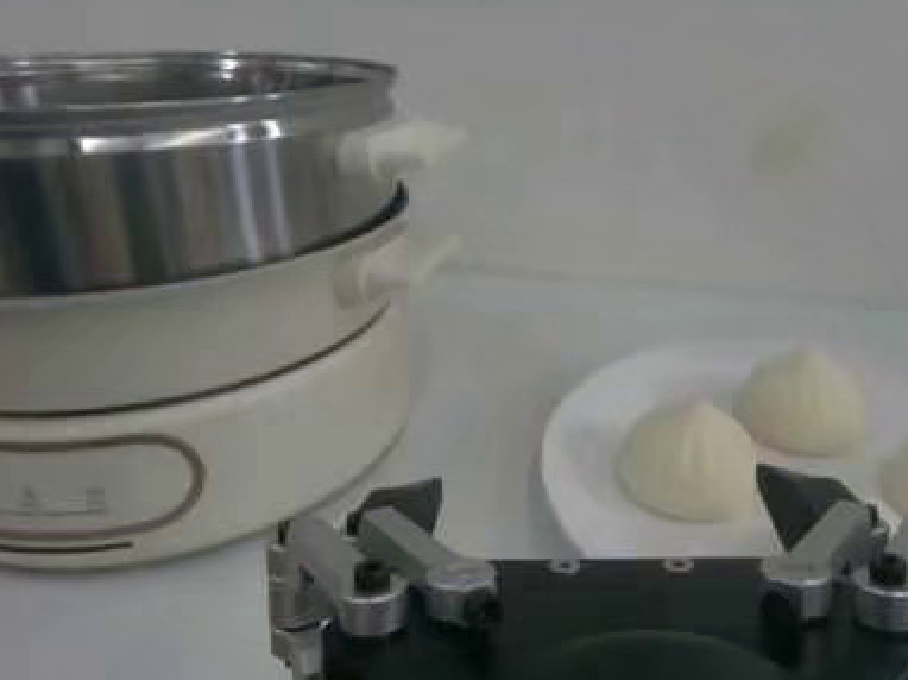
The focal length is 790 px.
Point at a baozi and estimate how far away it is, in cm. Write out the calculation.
Location: (690, 460)
Opposite edges: (619, 461), (757, 461)
Span in pixels = 757 - 619 = 138 px
Physical span ≈ 7.7 cm
Distance from the camera = focal length × physical span / span in pixels = 790 × 7.7 / 138 = 44.1 cm
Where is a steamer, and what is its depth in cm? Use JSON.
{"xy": [110, 307], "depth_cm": 32.5}
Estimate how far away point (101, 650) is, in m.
0.340
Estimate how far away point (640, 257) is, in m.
0.747
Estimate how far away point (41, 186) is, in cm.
30.0
